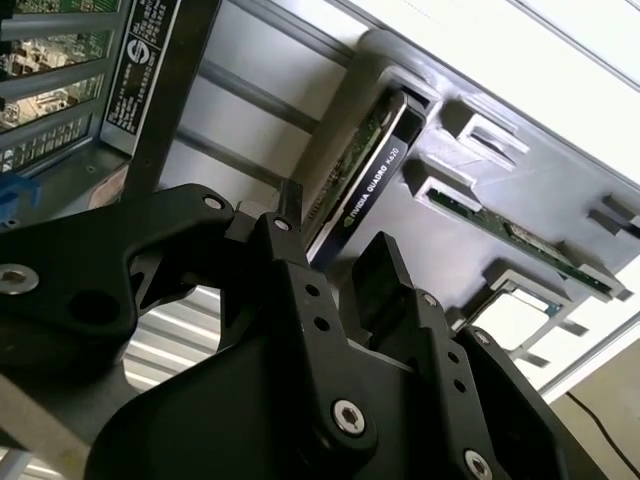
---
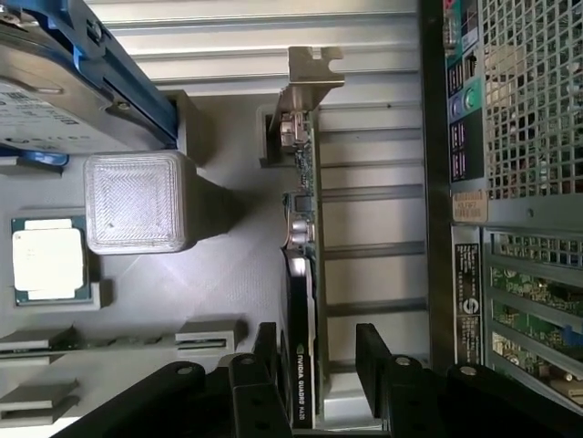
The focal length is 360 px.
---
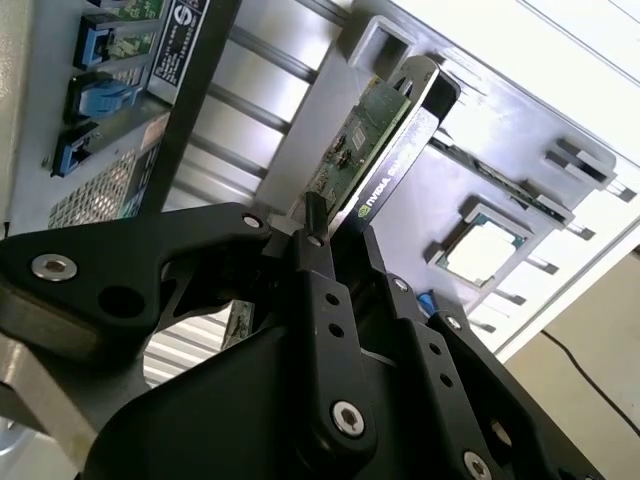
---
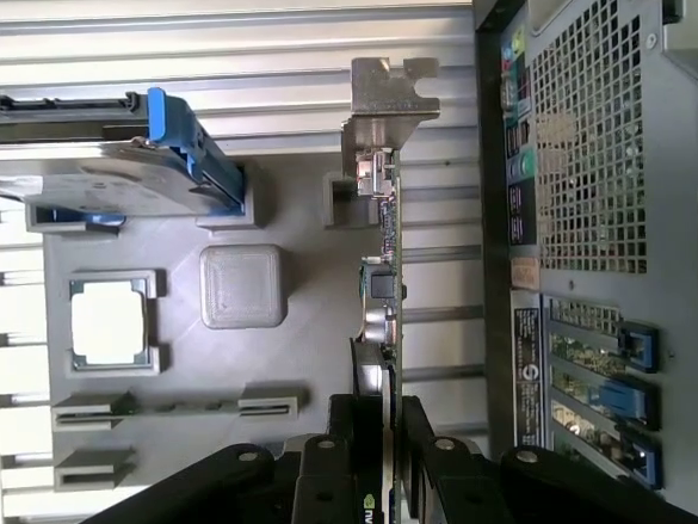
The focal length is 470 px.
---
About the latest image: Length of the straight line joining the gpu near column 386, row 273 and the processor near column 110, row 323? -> 19.4 cm
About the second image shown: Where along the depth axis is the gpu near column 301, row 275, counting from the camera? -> 16.4 cm
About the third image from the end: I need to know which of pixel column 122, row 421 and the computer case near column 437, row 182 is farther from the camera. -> the computer case near column 437, row 182
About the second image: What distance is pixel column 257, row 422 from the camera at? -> 7.8 cm
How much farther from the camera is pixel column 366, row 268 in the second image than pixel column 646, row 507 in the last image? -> 15.7 cm
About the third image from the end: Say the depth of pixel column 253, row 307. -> 23.8 cm
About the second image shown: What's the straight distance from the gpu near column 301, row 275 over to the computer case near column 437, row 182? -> 11.8 cm
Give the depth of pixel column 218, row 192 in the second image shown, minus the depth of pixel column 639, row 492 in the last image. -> 11.6 cm
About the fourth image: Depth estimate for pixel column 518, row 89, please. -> 26.8 cm
